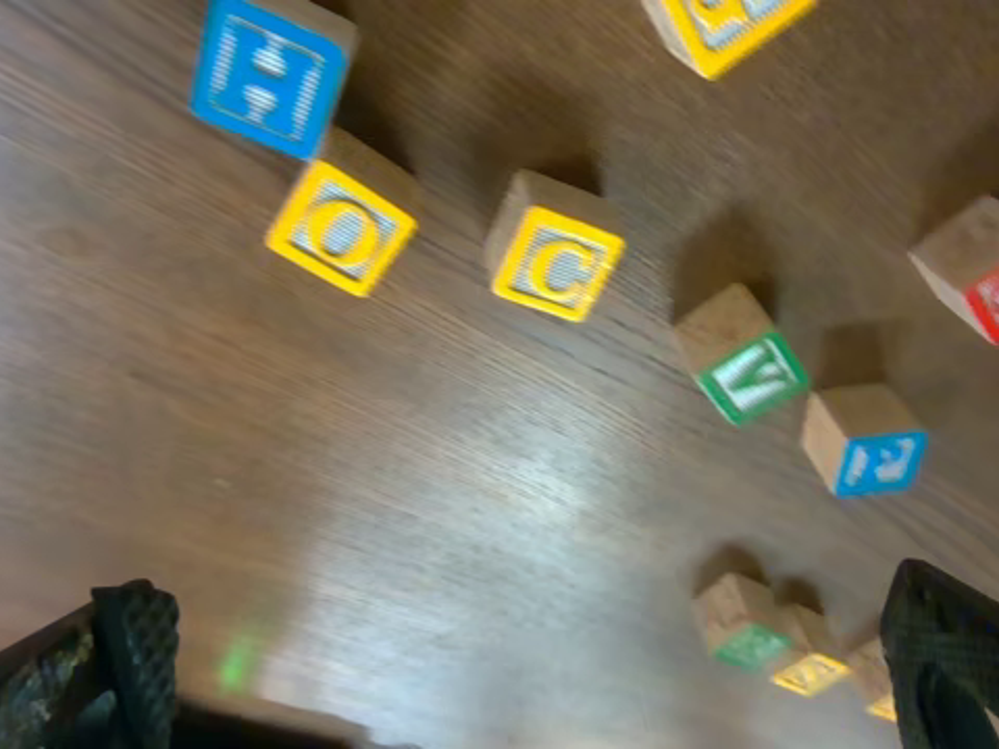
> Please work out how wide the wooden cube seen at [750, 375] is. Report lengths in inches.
1.2 inches
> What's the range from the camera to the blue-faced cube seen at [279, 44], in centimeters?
15.5 centimeters
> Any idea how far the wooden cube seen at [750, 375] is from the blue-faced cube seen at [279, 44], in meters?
0.169 meters
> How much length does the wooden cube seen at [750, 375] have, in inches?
1.7 inches
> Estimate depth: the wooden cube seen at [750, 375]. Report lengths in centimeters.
22.5 centimeters
